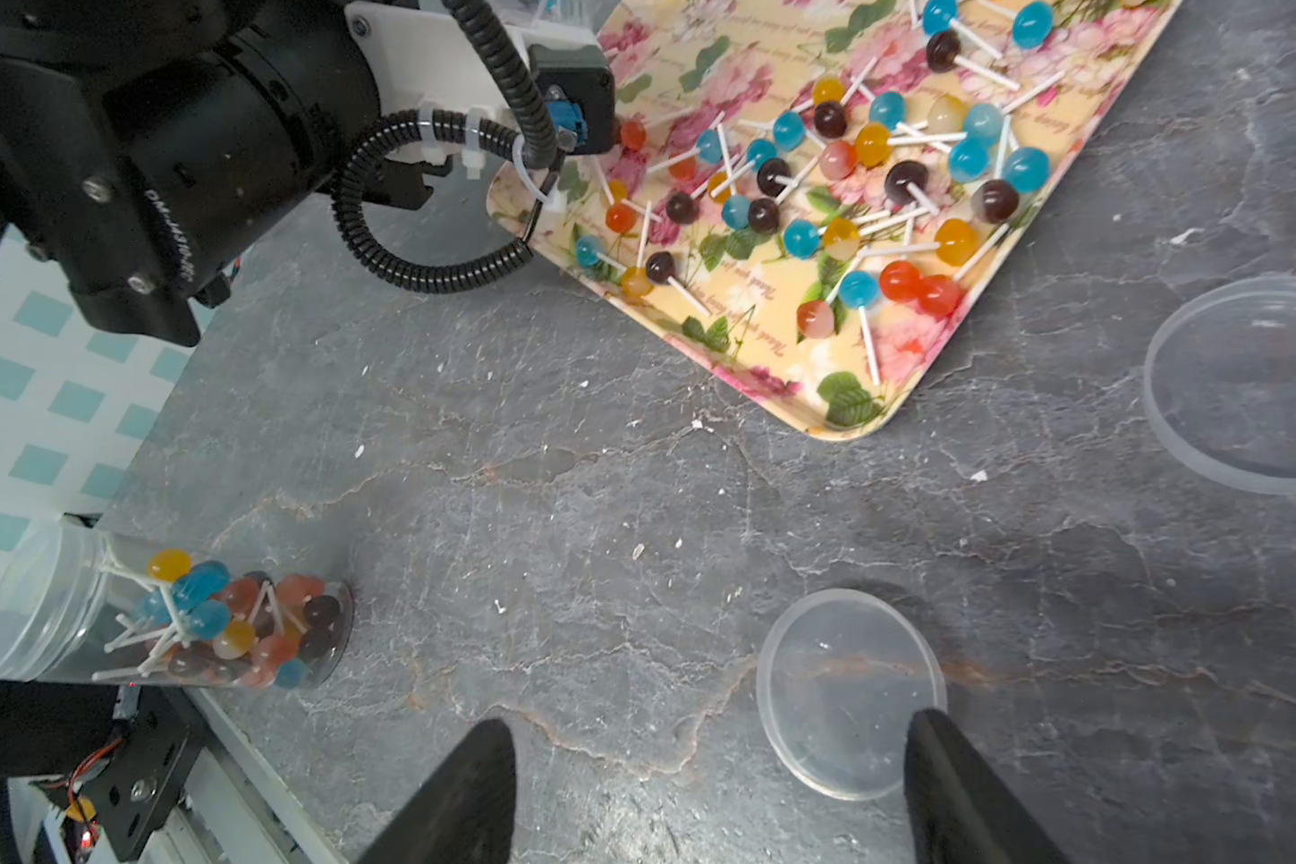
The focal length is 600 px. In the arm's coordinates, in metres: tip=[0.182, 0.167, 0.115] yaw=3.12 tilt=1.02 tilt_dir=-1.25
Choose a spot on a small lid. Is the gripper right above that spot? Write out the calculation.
Small lid: pixel (33, 609)
Spot straight below the gripper: (878, 760)
Offset right in the image ≈ -0.275 m
Offset up in the image ≈ 0.042 m
Image right, in the arm's axes = (cos(yaw), sin(yaw)) = (cos(3.12), sin(3.12)) = (-1.000, 0.022)
Image up, in the arm's axes = (-sin(yaw), cos(yaw)) = (-0.022, -1.000)
Move = offset right × image right + offset up × image up = -0.275 × (-1.000, 0.022) + 0.042 × (-0.022, -1.000) = (0.274, -0.048) m
Target = tip + move = (0.182, 0.167) + (0.274, -0.048) = (0.456, 0.119) m
Distance to move = √(0.274² + (-0.048)²) = 0.278 m
Lined up (within 0.02 m)? 0.278 ≥ 0.02, so no
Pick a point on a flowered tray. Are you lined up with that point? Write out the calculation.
Flowered tray: pixel (760, 5)
Spot straight below the gripper: (878, 760)
Offset right in the image ≈ -0.018 m
Offset up in the image ≈ 0.338 m
Image right, in the arm's axes = (cos(yaw), sin(yaw)) = (cos(3.12), sin(3.12)) = (-1.000, 0.022)
Image up, in the arm's axes = (-sin(yaw), cos(yaw)) = (-0.022, -1.000)
Move = offset right × image right + offset up × image up = -0.018 × (-1.000, 0.022) + 0.338 × (-0.022, -1.000) = (0.011, -0.338) m
Target = tip + move = (0.182, 0.167) + (0.011, -0.338) = (0.193, -0.171) m
Distance to move = √(0.011² + (-0.338)²) = 0.338 m
Lined up (within 0.02 m)? 0.338 ≥ 0.02, so no
